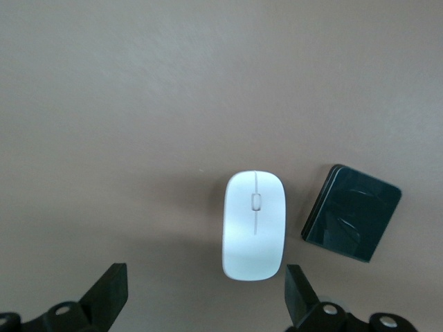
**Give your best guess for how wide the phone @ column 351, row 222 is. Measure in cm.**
Probably around 7.4 centimetres.

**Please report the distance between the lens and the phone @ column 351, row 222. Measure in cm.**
25.7 centimetres or so.

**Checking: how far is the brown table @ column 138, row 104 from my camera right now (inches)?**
The brown table @ column 138, row 104 sits about 9.7 inches away.

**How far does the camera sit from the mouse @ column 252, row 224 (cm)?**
Depth: 25.1 centimetres.

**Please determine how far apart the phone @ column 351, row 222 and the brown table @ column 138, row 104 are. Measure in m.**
About 0.231 metres.

